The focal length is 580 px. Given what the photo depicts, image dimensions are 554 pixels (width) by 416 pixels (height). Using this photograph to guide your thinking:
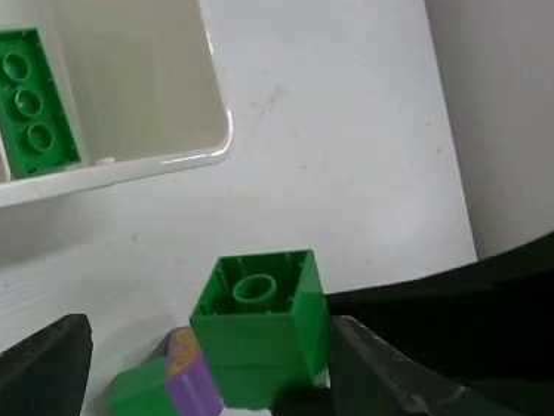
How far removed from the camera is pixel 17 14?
27.3 centimetres

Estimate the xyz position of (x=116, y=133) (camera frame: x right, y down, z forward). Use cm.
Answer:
(-7.8, -3.5, 27.9)

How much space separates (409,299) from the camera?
0.605ft

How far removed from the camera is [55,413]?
4.48 inches

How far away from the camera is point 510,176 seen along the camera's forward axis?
673mm

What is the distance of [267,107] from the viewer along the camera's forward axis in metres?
0.412

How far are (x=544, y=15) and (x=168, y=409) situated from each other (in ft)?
1.813

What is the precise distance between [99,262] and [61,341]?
0.180 metres

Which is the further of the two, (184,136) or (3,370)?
(184,136)

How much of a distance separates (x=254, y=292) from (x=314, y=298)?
0.018m

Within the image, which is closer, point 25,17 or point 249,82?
point 25,17

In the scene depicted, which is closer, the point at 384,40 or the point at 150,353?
the point at 150,353

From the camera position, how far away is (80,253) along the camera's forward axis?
0.285 meters

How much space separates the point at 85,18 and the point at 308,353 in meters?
0.200

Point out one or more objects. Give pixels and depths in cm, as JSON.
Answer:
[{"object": "tray", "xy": [206, 139], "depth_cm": 24.7}]

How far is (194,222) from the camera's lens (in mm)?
347

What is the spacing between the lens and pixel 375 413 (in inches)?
4.11

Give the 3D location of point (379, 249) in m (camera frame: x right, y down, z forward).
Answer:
(0.088, 0.037, 0.507)
